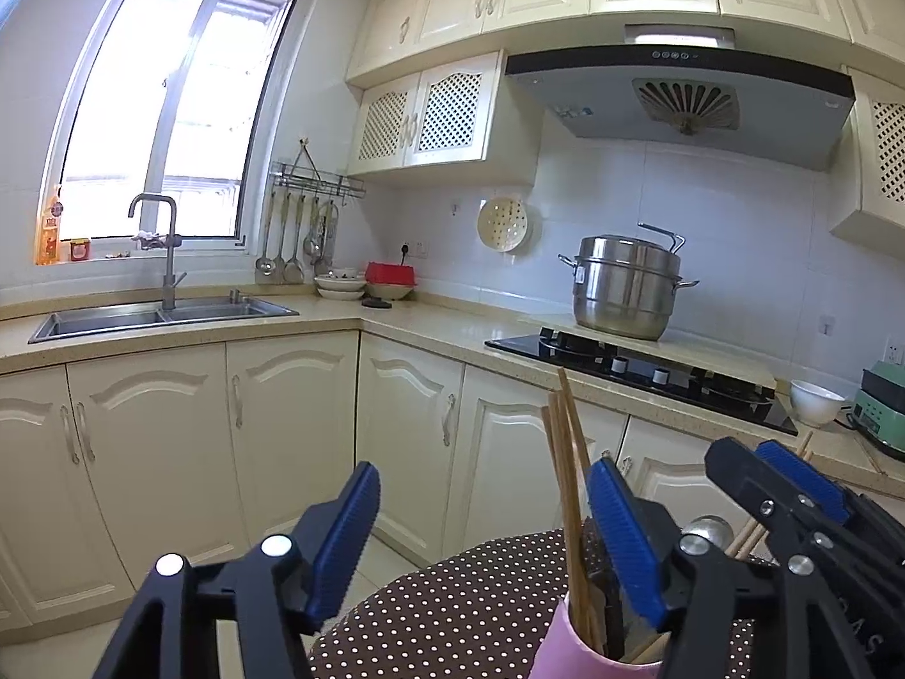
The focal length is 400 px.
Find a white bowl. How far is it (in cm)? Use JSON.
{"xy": [389, 292], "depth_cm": 161.9}
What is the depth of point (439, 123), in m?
1.228
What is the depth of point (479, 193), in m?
1.534
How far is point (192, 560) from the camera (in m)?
0.798
